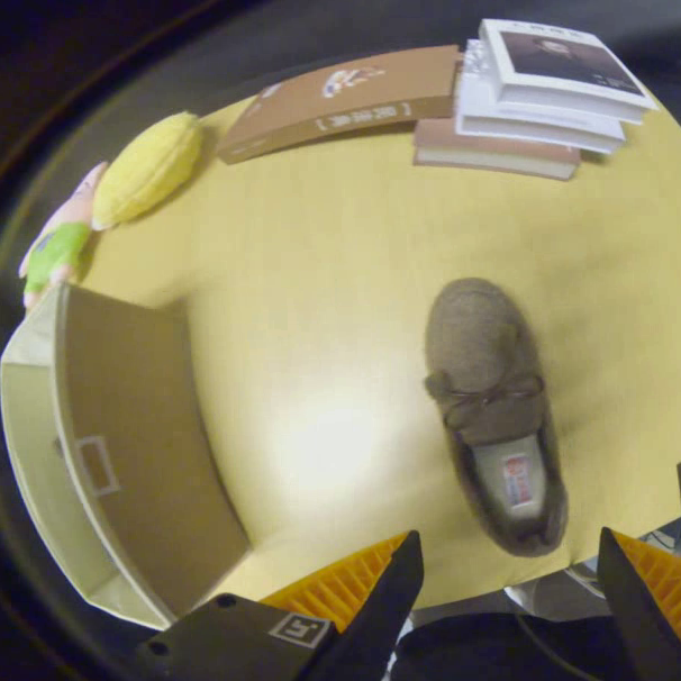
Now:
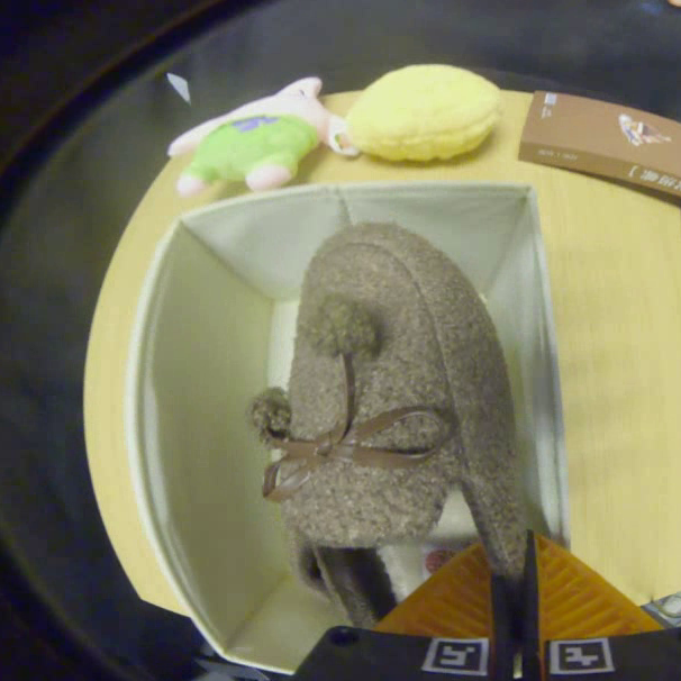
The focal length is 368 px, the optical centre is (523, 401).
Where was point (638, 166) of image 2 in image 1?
[323, 118]
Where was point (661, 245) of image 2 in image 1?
[379, 182]
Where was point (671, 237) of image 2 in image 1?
[397, 168]
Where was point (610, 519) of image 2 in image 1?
[340, 514]
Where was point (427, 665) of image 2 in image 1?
on the gripper
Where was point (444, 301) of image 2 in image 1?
moved
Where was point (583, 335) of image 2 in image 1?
[268, 323]
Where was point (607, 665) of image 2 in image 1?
on the gripper
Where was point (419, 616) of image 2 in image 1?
on the gripper
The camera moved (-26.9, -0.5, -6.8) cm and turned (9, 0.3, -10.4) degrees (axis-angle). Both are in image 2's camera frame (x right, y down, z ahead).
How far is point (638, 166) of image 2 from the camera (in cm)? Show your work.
Same point in image 1: (323, 118)
Lens distortion: too large to triangulate
Depth by eye ≈ 32.3 cm
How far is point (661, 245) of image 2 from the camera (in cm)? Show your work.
Same point in image 1: (379, 182)
Lens distortion: too large to triangulate
Depth by eye ≈ 38.2 cm
